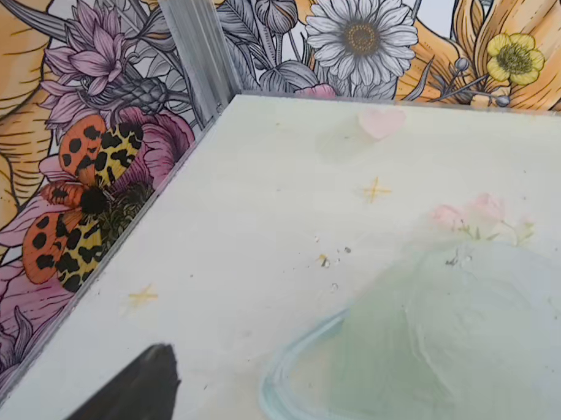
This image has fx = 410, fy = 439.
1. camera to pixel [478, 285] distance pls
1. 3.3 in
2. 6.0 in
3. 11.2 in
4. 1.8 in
3.
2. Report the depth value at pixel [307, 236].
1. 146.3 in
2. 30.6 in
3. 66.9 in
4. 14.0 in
4.
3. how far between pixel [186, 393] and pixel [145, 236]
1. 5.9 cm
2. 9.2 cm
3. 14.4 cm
3.
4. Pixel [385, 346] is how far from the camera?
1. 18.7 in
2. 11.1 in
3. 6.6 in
2.
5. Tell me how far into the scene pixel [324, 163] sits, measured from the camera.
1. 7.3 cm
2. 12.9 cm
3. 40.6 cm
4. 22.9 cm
3.
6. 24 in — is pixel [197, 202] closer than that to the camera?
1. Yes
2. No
1.
